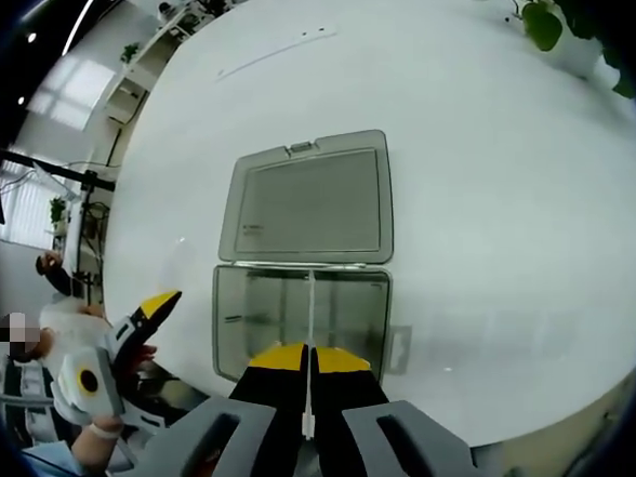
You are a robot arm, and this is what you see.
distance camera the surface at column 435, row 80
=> Around 0.195 metres
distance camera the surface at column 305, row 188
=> Around 0.206 metres
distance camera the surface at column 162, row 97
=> Around 0.488 metres
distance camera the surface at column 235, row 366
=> Around 0.202 metres
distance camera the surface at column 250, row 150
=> Around 0.275 metres
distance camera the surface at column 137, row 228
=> Around 0.380 metres
